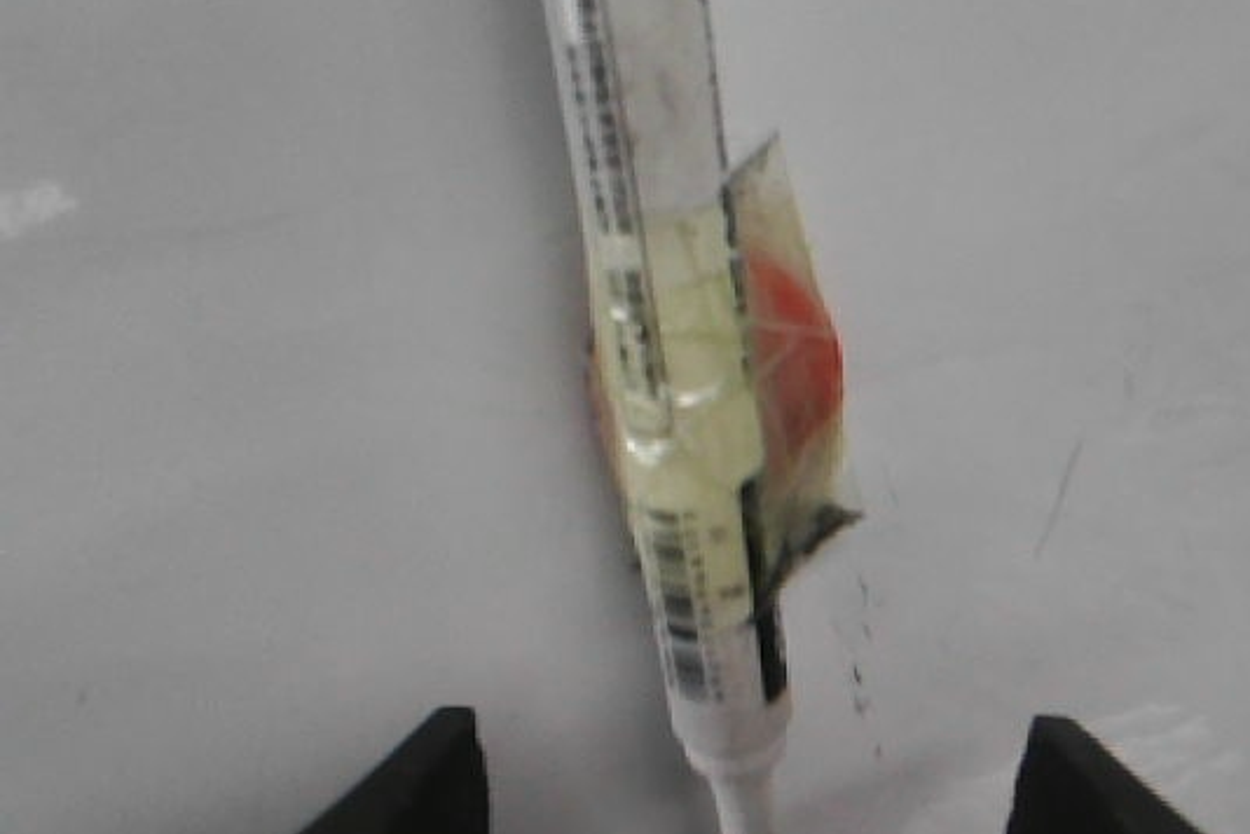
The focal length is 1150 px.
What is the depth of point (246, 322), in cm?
13.2
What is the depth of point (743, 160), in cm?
12.9
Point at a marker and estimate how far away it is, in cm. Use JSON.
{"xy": [626, 10], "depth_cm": 10.0}
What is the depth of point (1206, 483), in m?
0.153
